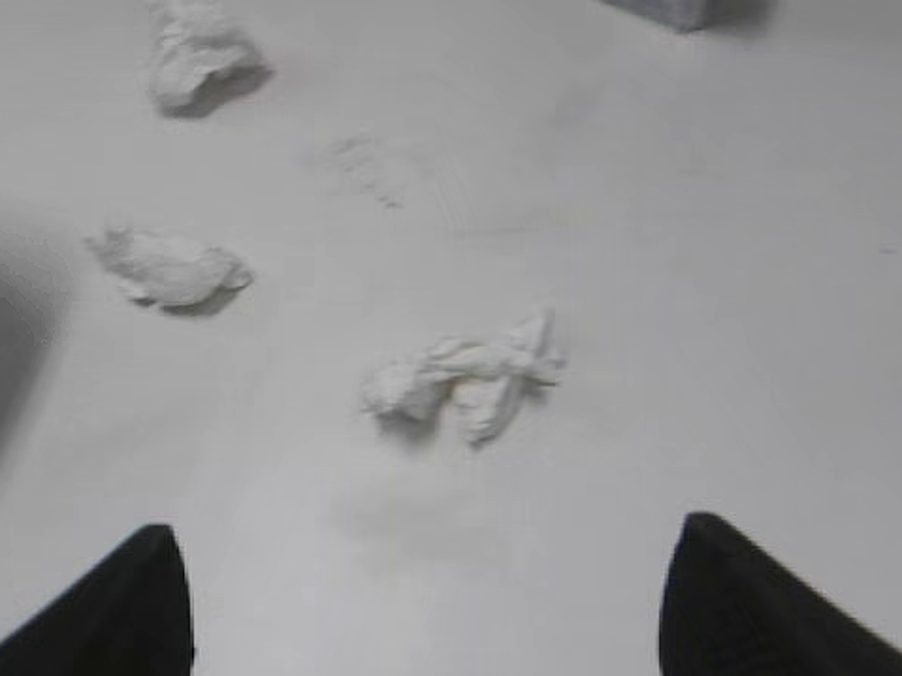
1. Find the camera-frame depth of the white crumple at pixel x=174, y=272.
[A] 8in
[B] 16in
B
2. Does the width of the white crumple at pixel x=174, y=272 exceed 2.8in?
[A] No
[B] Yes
A
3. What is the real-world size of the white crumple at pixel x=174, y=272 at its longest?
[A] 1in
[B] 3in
B
